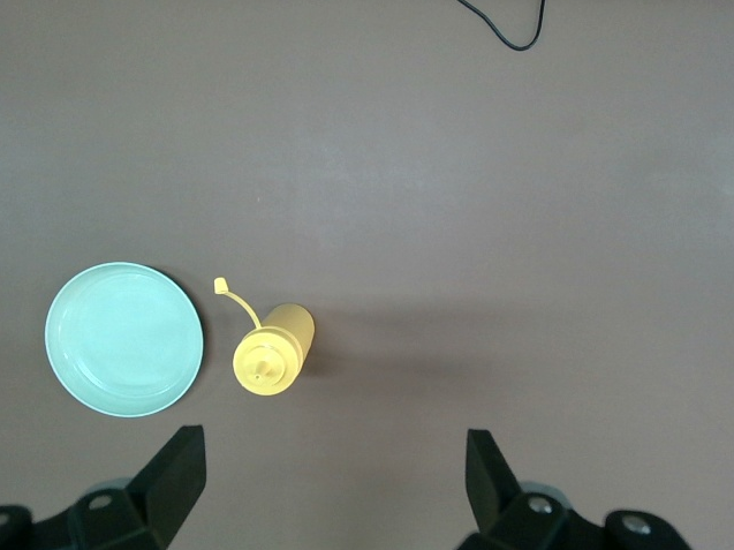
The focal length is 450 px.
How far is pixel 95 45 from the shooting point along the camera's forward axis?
1.796ft

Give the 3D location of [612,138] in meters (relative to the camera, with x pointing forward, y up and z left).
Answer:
(0.555, 0.171, -0.308)

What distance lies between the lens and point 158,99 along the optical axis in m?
0.55

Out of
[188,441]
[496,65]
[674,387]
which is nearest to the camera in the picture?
[188,441]

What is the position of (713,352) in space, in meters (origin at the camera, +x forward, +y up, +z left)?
(0.580, -0.102, -0.458)

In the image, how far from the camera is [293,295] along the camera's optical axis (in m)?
0.57

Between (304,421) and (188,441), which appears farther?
(304,421)

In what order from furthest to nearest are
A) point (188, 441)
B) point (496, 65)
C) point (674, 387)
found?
point (674, 387), point (496, 65), point (188, 441)

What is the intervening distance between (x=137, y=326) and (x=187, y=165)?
0.22m

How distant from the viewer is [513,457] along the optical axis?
1.945ft

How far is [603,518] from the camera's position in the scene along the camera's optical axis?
60.1cm

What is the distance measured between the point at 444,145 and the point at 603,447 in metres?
0.45

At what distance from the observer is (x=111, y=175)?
0.56 meters

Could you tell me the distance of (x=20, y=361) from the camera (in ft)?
1.92

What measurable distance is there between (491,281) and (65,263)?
55.0 centimetres

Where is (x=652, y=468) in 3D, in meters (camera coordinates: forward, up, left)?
(0.594, -0.262, -0.387)

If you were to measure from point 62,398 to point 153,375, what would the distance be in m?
0.13

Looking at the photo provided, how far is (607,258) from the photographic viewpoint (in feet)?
1.86

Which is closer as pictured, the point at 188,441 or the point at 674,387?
the point at 188,441

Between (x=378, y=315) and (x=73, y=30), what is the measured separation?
1.691ft

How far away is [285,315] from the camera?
507 millimetres

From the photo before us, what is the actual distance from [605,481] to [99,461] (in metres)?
0.69
